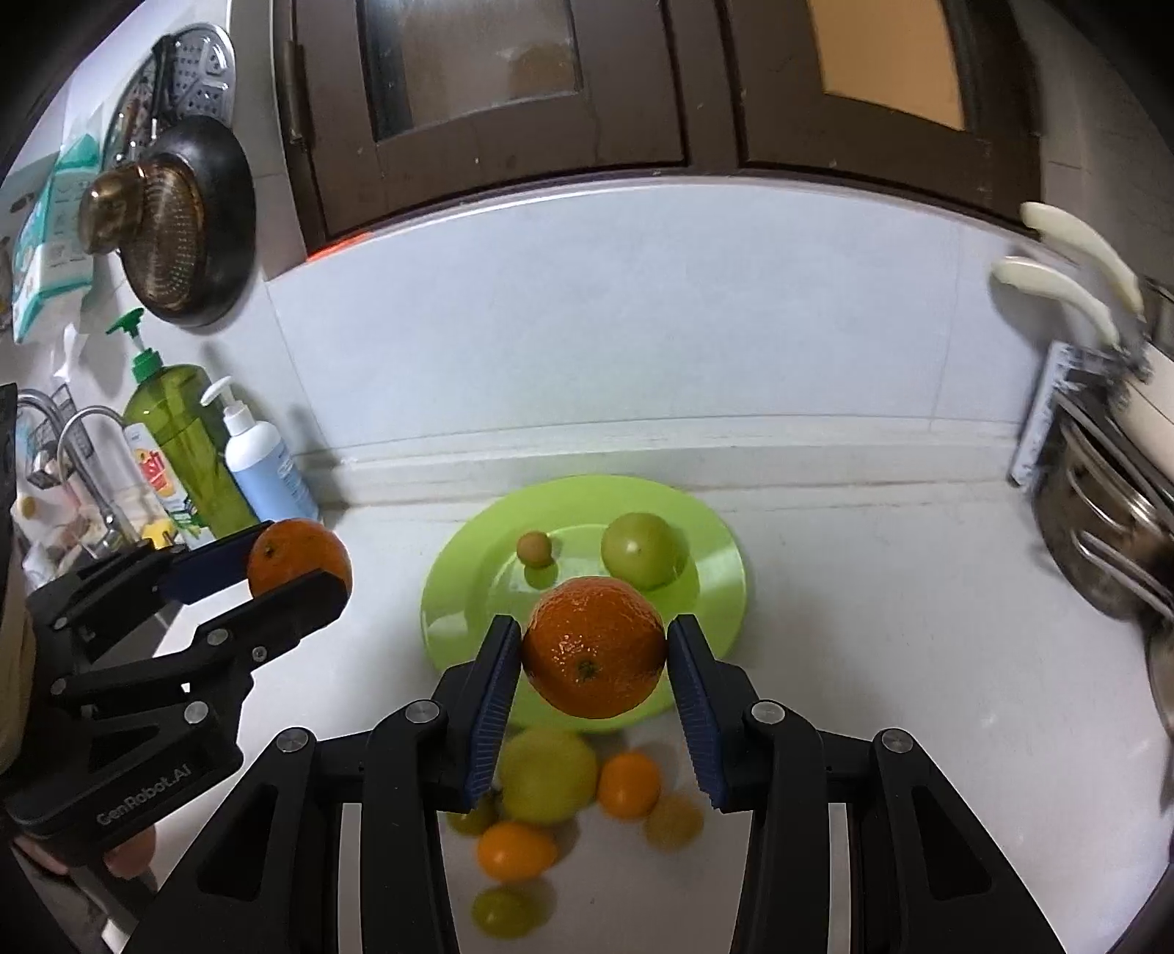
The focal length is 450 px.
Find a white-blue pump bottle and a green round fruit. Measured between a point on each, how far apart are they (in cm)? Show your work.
White-blue pump bottle: at (264, 463), depth ~ 31.4 cm
Green round fruit: at (638, 551), depth ~ 27.7 cm
Offset in the image plane ~ 31.8 cm
Depth offset = 31.4 - 27.7 = 3.7 cm
Distance = sqrt(offset in the image plane**2 + depth offset**2) = sqrt(31.8**2 + 3.7**2) = 32.0 cm
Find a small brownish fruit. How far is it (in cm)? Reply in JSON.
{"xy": [533, 549], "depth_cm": 31.6}
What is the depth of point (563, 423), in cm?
36.9
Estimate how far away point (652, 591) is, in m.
0.29
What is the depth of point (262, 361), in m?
0.34
